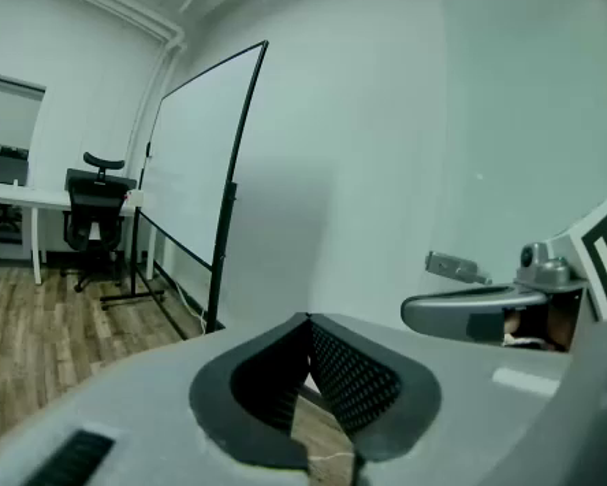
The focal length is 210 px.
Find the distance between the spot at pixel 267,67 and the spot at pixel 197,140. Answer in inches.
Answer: About 41.9 in apart.
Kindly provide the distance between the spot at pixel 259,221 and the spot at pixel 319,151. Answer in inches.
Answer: ~22.8 in
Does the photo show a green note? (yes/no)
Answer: no
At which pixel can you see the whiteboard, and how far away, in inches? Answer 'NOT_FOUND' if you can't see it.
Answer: 194,162, 31.5 in
